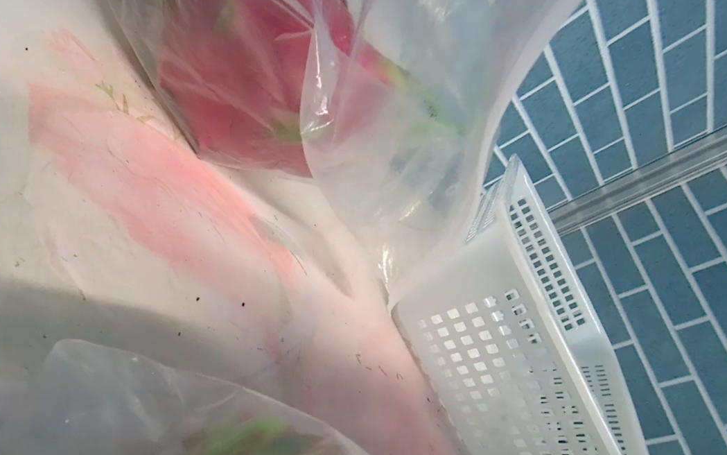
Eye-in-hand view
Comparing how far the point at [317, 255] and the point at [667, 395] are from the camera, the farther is the point at [667, 395].
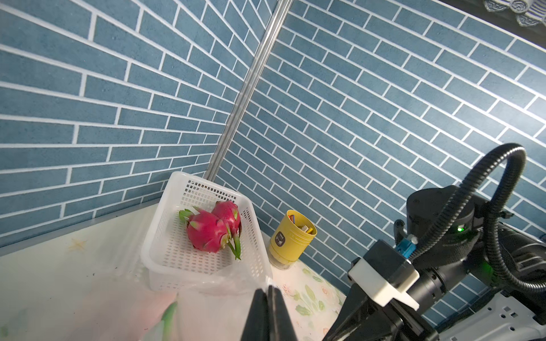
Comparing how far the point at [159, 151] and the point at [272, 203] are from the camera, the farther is the point at [272, 203].
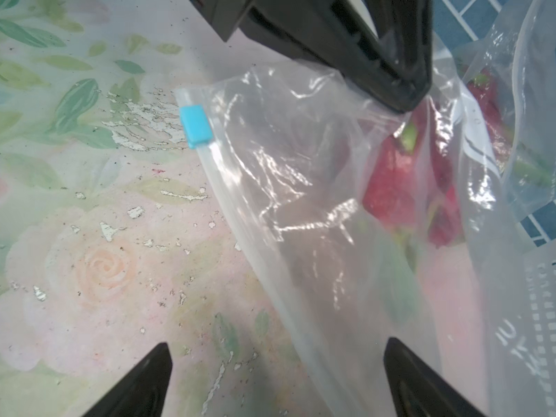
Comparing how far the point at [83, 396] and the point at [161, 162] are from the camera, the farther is the point at [161, 162].
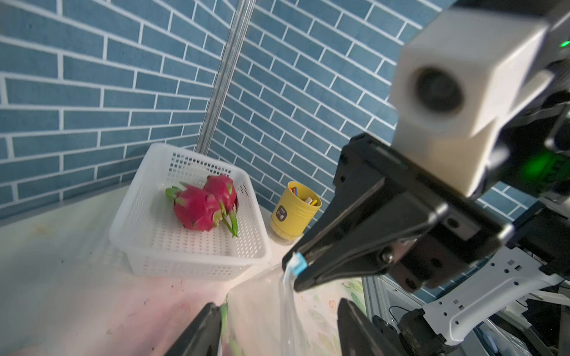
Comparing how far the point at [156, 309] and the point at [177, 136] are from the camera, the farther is the point at [177, 136].
